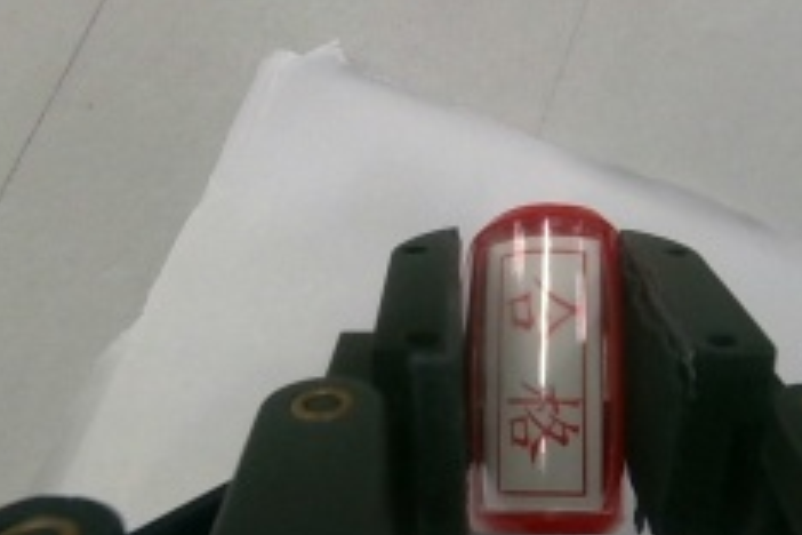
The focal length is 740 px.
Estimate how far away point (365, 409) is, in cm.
8.0
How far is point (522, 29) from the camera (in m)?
0.154
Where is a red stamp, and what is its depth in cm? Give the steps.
Position in the image: (543, 375)
Edge pixels: (544, 204), (544, 533)
Size in the image = 533 − 204 = 329 px
Real size ≈ 4.7 cm
Distance = focal length × real size / size in the image = 740 × 4.7 / 329 = 10.6 cm
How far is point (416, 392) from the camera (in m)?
0.084
